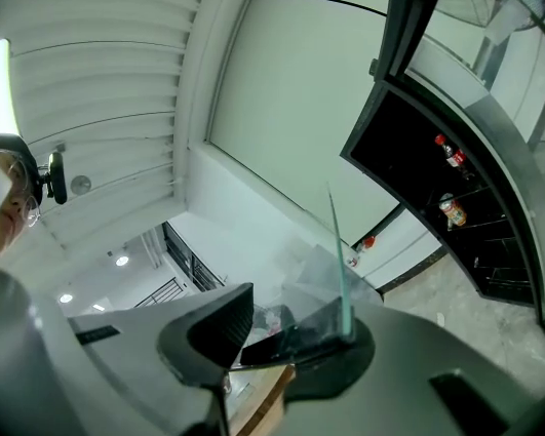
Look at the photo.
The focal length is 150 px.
* **depth offset the surface at (199,205) relative to the surface at (334,147):** 1117 millimeters
* **closer to viewer the surface at (261,126) vs the surface at (355,197):** The surface at (355,197)
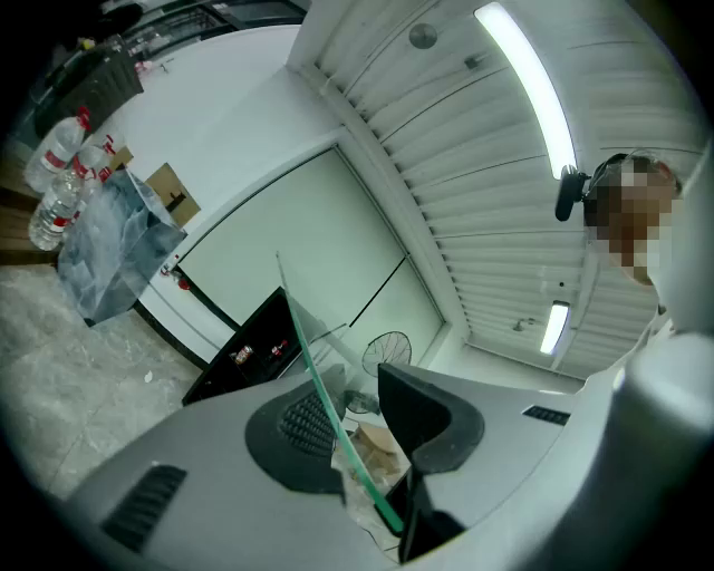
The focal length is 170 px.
* **depth offset the surface at (438,330) relative to the surface at (385,189):** 1321 millimeters
* **closer to viewer the surface at (235,282) vs the surface at (369,272):** The surface at (235,282)
